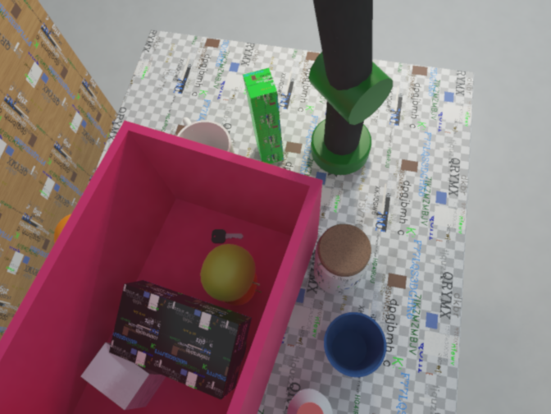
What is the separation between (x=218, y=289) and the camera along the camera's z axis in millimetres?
559

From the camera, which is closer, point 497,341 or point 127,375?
point 127,375

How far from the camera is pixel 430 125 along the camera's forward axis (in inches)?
30.48

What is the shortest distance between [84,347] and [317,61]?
1.634ft

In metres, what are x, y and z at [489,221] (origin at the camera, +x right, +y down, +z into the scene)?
(0.790, 0.052, 1.593)

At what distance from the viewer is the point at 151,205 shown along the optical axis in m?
0.670

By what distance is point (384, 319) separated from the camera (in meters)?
0.657

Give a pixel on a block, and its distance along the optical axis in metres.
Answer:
(122,379), 0.571 metres

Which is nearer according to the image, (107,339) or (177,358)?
(177,358)

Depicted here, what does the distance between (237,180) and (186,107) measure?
0.313 meters

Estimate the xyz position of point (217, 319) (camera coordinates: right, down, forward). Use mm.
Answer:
(-70, 135, 533)

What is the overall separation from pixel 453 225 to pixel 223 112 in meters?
0.447

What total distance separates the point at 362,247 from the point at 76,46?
1939 mm

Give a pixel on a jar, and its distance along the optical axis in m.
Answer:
(341, 259), 0.561 m

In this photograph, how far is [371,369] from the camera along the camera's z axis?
0.558 meters

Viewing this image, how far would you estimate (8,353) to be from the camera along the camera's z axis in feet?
1.521

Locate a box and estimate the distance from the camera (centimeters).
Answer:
[180,337], 54.9 centimeters

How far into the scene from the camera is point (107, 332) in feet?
2.159

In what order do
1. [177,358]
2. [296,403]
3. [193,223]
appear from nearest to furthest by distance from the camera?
[296,403]
[177,358]
[193,223]

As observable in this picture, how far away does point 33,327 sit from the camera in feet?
1.604

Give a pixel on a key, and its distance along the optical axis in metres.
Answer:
(223, 236), 0.715 metres
